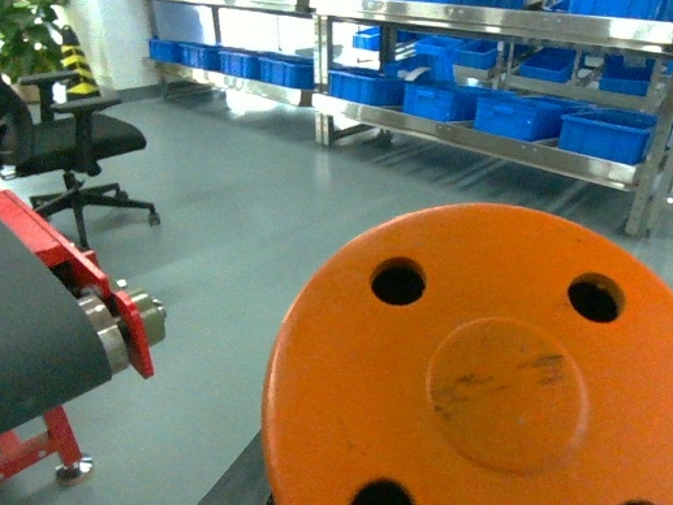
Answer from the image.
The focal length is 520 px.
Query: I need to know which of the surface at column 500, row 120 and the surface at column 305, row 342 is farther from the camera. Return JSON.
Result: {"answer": "surface at column 500, row 120"}
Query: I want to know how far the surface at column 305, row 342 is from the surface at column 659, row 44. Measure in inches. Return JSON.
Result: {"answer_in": 92.4}
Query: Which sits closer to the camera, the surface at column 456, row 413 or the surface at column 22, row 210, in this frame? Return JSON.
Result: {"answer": "surface at column 456, row 413"}
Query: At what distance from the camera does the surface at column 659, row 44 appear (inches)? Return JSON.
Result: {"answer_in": 75.3}
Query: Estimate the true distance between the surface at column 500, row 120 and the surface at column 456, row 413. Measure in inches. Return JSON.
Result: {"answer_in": 104.4}
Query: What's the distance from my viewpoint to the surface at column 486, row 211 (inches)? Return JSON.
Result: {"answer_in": 3.4}
